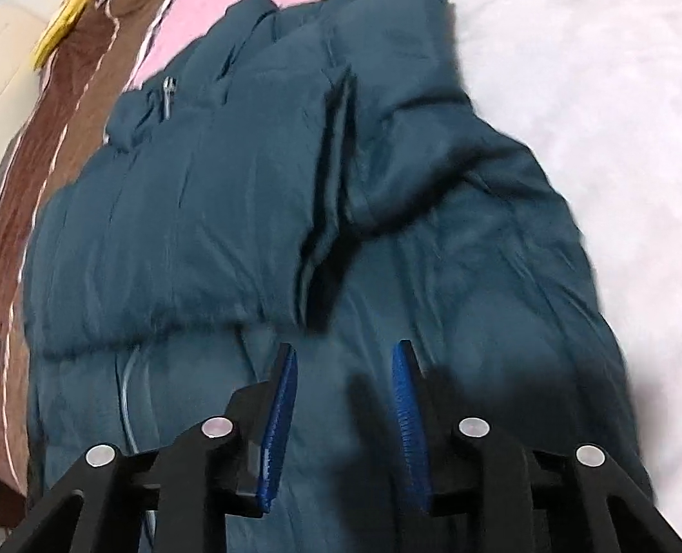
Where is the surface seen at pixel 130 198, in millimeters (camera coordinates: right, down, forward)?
(-149, -54, 250)

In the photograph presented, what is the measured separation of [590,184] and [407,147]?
0.092 m

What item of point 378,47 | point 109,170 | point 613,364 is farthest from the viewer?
point 109,170

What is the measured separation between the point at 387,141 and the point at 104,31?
1.237m

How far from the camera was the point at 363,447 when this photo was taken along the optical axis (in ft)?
0.539

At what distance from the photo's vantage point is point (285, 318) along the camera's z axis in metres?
0.185

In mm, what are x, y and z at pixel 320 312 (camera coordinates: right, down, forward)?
(-10, 18, 195)

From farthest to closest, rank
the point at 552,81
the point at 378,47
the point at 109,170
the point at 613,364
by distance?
the point at 109,170 > the point at 378,47 > the point at 552,81 > the point at 613,364

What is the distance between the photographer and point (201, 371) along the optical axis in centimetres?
20.9

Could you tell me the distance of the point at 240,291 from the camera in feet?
0.647

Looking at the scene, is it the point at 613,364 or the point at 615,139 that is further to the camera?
the point at 615,139

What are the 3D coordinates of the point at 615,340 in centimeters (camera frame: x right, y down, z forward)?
(11.3, 2.8, 13.4)

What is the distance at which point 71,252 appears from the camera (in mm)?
281

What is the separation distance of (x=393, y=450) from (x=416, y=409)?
0.266 ft

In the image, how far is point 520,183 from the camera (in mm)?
165

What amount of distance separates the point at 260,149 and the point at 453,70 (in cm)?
11.1

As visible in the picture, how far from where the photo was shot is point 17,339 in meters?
0.486

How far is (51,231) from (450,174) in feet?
1.205

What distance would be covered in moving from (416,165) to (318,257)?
6.1 centimetres

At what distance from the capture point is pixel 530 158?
165 millimetres

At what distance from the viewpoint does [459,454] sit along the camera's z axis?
0.074 metres

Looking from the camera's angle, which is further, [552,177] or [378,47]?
[378,47]
